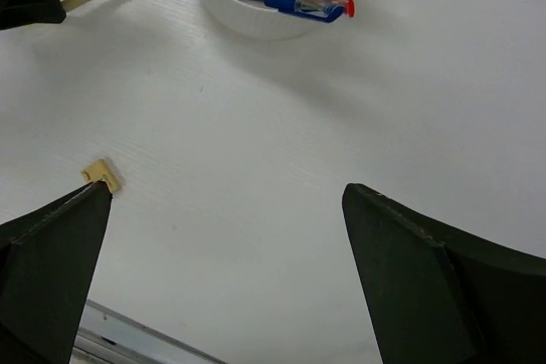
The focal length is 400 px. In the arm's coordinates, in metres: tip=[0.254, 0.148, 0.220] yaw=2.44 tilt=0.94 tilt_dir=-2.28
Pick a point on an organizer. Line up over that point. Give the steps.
Organizer: at (253, 19)
Going straight down, the gripper lands at: (227, 178)
Offset right in the picture ≈ 0.021 m
Offset up in the picture ≈ 0.124 m
Picture right, in the arm's axes = (cos(yaw), sin(yaw)) = (cos(2.44), sin(2.44)) = (-0.764, 0.645)
Picture up, in the arm's axes = (-sin(yaw), cos(yaw)) = (-0.645, -0.764)
Move = offset right × picture right + offset up × picture up = 0.021 × (-0.764, 0.645) + 0.124 × (-0.645, -0.764) = (-0.096, -0.081) m
New position = tip + move = (0.254, 0.148) + (-0.096, -0.081) = (0.158, 0.067) m
Distance to move = √((-0.096)² + (-0.081)²) = 0.126 m
Lined up to begin with (within 0.02 m)? 0.126 ≥ 0.02, so no
